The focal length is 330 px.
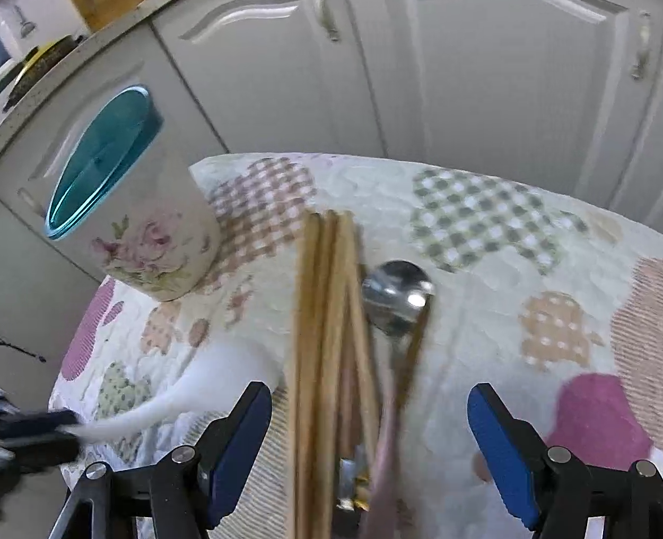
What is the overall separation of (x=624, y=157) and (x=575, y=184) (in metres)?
0.116

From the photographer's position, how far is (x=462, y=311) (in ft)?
0.569

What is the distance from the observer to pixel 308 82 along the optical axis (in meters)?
0.537

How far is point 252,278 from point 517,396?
0.616 feet

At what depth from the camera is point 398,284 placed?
7.11 inches

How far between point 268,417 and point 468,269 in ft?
0.465

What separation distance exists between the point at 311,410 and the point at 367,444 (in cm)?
3.6

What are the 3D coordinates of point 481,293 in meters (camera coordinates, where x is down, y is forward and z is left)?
(0.013, 0.175, -0.086)

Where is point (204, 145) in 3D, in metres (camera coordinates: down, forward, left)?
(-0.325, 0.764, 0.331)

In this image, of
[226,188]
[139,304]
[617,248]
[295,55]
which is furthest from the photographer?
[295,55]

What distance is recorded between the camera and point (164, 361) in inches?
8.58

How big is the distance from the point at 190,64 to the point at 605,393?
0.843m

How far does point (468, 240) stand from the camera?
0.638 feet

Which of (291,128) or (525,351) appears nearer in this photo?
(525,351)

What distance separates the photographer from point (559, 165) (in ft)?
1.417

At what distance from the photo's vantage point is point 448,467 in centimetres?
13.1

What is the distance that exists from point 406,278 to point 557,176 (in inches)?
18.59

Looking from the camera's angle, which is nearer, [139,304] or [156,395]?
[156,395]

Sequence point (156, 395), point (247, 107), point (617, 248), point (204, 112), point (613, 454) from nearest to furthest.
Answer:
point (613, 454)
point (617, 248)
point (156, 395)
point (247, 107)
point (204, 112)

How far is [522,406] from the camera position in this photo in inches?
5.32

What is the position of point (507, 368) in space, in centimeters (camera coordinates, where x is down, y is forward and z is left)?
(5.1, 14.8, -9.2)

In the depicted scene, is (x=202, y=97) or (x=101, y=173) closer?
(x=101, y=173)

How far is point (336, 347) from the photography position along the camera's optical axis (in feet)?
0.592
